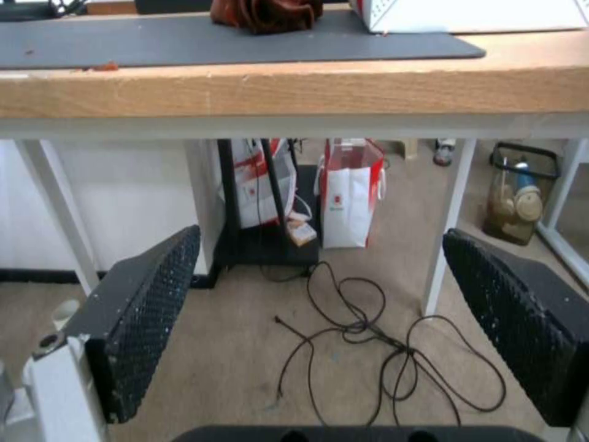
Find the distance between pixel column 64, row 307 and the camera. In cm, please. Answer in JSON.
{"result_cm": 107.2}
Depth of pixel column 192, row 159 from the viewer? In cm, please. Answer in JSON.
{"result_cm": 102.9}
Please determine whether pixel column 553, row 398 is closer to the camera than pixel column 289, row 360. Answer in JSON.
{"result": true}
Pixel column 284, row 54 vs pixel column 15, row 331, which is nearer the lens? Answer in JSON.
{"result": "pixel column 284, row 54"}
How much distance lies between pixel column 372, row 289 and pixel column 289, row 360, point to point? In cm, please. Answer in JSON.
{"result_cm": 39.4}
How far does pixel column 372, row 289 lie from the point of view of this shot? In cm, please. Answer in JSON.
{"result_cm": 115.8}
Length of the straight line joining pixel column 64, row 307 and pixel column 192, row 159? In cm, please. Answer in JSON.
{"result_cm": 62.6}
